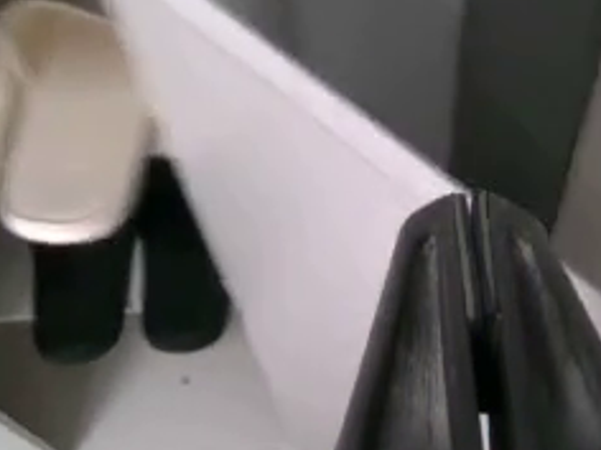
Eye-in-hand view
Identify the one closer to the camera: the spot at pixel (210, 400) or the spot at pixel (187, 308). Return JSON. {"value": "spot at pixel (187, 308)"}
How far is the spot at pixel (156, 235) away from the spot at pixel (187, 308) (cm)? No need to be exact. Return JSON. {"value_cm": 8}
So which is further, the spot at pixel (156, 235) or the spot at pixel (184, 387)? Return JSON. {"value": "spot at pixel (184, 387)"}
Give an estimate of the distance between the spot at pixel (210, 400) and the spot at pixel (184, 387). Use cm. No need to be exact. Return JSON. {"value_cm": 3}
